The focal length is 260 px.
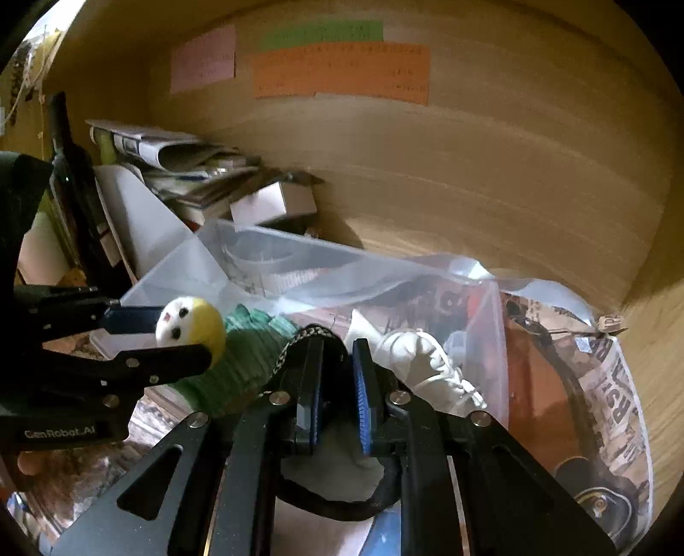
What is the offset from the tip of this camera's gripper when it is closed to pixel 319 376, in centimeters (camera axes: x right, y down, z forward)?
(-0.7, -0.3, -3.8)

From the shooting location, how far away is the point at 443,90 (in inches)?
7.03

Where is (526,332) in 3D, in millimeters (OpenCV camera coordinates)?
(222, 57, 244)

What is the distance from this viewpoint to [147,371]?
0.294ft

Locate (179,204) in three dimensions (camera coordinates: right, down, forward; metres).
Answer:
(-0.170, -0.086, 0.240)

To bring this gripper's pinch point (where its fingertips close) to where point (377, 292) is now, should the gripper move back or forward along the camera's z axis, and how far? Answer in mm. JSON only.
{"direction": "forward", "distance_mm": 97}

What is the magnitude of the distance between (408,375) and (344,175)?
0.224m

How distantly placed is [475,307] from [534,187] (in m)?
0.141

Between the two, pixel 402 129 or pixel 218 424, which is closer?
pixel 218 424

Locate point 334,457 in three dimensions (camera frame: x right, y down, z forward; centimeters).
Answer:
(0.0, 7.1, 9.0)

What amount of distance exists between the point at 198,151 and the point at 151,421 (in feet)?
0.950

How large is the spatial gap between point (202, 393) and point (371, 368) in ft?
0.382

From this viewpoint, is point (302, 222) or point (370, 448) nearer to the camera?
point (370, 448)

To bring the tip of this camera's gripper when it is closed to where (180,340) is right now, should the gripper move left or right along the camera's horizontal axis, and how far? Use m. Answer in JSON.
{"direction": "left", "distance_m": 0.088}

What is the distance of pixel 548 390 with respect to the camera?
174mm

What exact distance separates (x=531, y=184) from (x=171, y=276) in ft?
1.116

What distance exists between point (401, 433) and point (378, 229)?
0.256 metres

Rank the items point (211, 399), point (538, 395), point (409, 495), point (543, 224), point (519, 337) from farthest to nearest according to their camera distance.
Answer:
1. point (519, 337)
2. point (543, 224)
3. point (538, 395)
4. point (211, 399)
5. point (409, 495)

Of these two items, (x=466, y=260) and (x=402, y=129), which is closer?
(x=402, y=129)

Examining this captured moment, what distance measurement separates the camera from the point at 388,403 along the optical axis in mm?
77

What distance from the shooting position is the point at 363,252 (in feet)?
0.637

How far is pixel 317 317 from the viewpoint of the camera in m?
0.240

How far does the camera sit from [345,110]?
0.230 metres

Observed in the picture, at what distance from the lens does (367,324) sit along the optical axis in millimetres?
188

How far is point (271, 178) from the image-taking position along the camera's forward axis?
0.258 metres

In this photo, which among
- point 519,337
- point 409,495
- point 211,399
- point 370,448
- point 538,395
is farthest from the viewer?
point 519,337

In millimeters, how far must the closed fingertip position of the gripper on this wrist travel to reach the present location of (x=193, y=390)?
98
